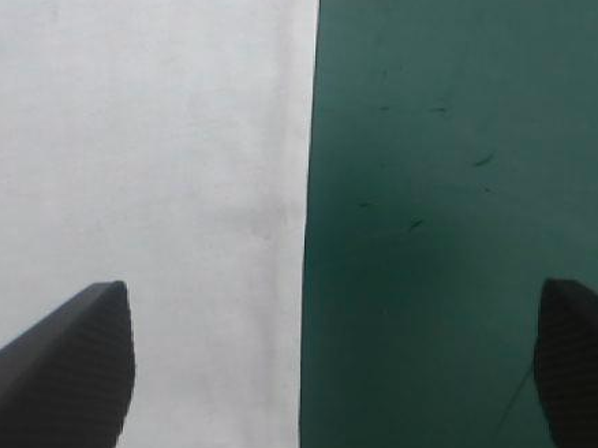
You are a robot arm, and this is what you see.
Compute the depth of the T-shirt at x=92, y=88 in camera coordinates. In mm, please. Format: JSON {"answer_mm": 239}
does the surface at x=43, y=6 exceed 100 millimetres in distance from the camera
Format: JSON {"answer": true}
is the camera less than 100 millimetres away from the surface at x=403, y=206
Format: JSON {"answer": false}
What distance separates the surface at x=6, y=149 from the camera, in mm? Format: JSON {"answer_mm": 242}
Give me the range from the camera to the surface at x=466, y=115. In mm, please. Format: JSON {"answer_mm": 235}
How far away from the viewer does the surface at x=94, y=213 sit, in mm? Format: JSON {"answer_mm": 243}
